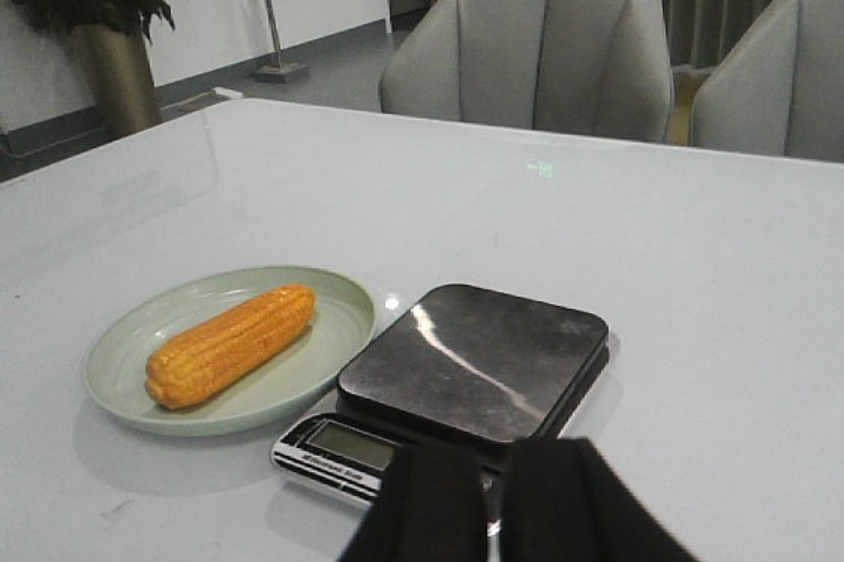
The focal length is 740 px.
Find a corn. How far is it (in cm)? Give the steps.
Pixel: (201, 360)
Opposite edges: (147, 389), (312, 306)
Size in pixels = sqrt((312 - 147)^2 + (389 - 306)^2) = 185 px
Physical size ≈ 12.6 cm
Distance from the camera = focal length * physical size / size in pixels = 740 * 12.6 / 185 = 50.4 cm
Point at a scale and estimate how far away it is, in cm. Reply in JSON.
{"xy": [484, 370], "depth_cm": 44.9}
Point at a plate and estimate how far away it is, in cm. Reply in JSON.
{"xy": [281, 387], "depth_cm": 49.8}
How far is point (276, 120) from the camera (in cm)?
107.7
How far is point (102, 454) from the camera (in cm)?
46.2
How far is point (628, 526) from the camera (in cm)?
8.7
